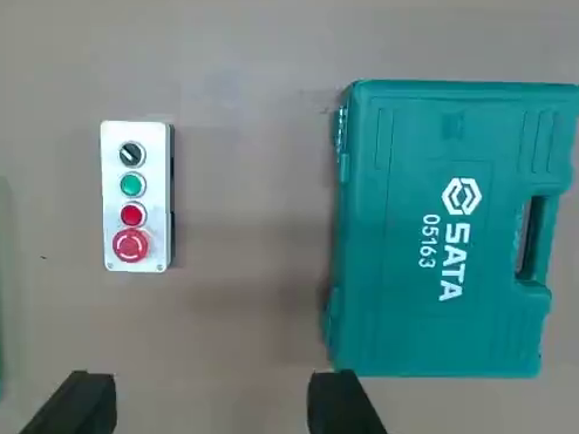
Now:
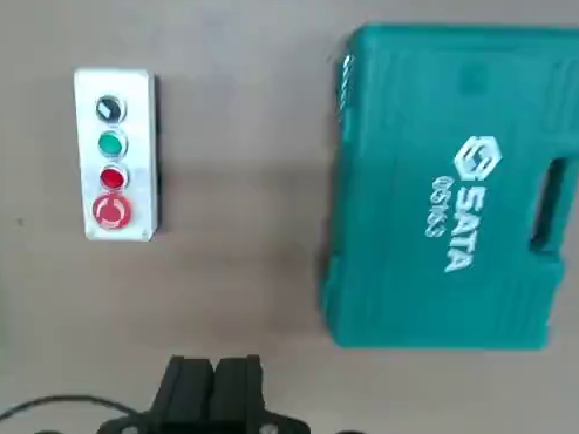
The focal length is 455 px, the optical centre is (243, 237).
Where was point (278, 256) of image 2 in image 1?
[282, 289]
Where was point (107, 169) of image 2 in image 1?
[127, 206]
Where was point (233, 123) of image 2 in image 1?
[241, 167]
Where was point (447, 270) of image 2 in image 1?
[440, 299]
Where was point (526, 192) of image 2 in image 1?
[509, 227]
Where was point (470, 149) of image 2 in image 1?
[454, 189]
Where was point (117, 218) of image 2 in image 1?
[135, 252]
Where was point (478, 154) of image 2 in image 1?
[462, 193]
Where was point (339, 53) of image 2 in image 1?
[335, 105]
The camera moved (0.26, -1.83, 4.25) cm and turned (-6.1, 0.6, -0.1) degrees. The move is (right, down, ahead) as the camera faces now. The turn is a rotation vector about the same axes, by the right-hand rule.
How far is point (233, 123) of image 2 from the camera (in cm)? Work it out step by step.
In image 1: (241, 167)
Lens distortion: small
Corrected for the turn = (241, 167) rotated by (6.1, -0.6, 0.1) degrees = (236, 116)
Parallax in y = 116 − 123 = -7 px, too small to triangulate
Depth by eye ≈ 50.7 cm
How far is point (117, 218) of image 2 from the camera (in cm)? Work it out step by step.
In image 1: (135, 252)
Lens distortion: small
Corrected for the turn = (135, 252) rotated by (6.1, -0.6, 0.1) degrees = (130, 203)
Parallax in y = 203 − 218 = -15 px
Pixels from centre = 203 − 237 = -34 px
Depth = (focal length × move down − pixels from centre × move ahead) / parallax = (455 × (-1.83) − (-34) × 4.25) / (-15) = (-832.65 − (-144.5)) / (-15) = -688.15 / (-15) = 45.9 cm
